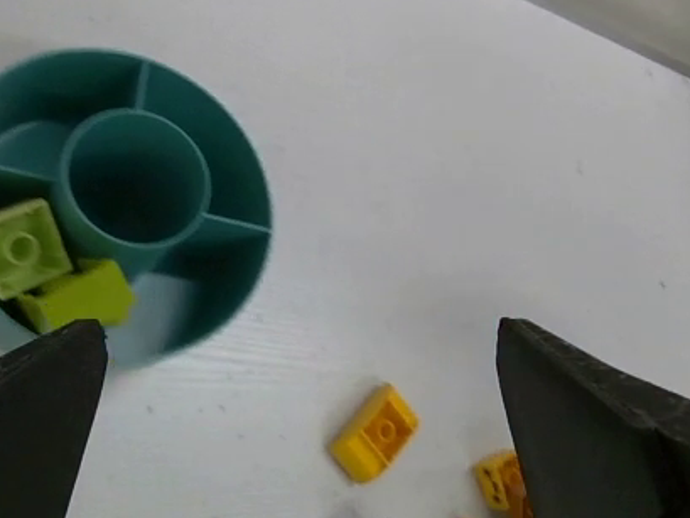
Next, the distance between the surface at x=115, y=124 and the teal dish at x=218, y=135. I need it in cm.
Estimated: 6.9 centimetres.
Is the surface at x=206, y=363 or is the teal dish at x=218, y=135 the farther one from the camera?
Looks like the surface at x=206, y=363.
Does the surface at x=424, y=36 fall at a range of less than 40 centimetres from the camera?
nope
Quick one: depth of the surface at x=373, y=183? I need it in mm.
I'd say 502 millimetres.
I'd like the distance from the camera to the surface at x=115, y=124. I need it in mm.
The surface at x=115, y=124 sits about 278 millimetres away.
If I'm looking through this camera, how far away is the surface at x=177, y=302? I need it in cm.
It's about 37.0 centimetres away.
